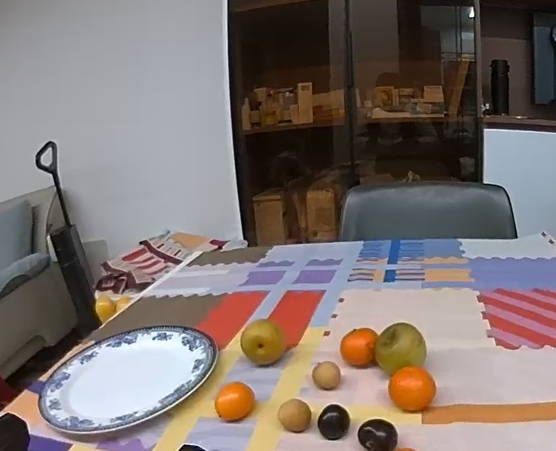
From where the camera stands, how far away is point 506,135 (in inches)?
47.17

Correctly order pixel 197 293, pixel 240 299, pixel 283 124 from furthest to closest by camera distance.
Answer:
pixel 283 124
pixel 197 293
pixel 240 299

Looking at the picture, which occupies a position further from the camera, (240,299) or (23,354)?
(23,354)

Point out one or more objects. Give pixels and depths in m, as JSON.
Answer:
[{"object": "yellow pear", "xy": [263, 340], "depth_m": 0.438}, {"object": "blue-rimmed white plate", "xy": [67, 415], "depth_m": 0.385}, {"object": "green apple", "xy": [399, 347], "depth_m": 0.375}]

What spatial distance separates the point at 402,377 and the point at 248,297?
1.150 ft

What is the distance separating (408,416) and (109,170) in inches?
81.75

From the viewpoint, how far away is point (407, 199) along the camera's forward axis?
909 mm

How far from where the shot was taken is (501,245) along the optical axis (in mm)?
756

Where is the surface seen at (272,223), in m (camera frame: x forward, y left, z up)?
(1.678, 0.022, 0.010)

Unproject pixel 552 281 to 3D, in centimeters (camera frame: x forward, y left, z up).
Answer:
(56.1, -40.6, -7.2)

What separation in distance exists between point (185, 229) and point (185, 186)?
0.204m

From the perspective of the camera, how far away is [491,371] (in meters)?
0.367

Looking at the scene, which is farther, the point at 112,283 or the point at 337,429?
the point at 112,283

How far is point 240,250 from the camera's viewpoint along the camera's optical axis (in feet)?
3.060

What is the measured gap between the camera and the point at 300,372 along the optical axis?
1.399ft

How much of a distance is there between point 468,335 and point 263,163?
4.331 feet

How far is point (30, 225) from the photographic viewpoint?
2.170 m

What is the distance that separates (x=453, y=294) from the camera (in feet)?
1.861
